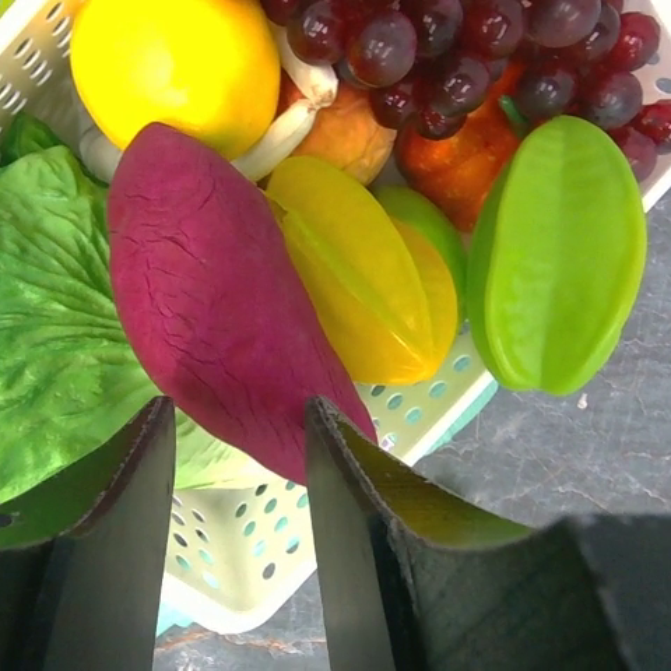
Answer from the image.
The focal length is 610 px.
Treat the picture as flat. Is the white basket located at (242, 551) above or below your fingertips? below
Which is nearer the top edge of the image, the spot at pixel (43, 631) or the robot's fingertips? the robot's fingertips
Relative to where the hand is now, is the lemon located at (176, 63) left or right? left
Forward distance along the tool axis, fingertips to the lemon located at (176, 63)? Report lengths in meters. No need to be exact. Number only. 0.09
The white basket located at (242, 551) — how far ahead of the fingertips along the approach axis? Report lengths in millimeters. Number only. 17
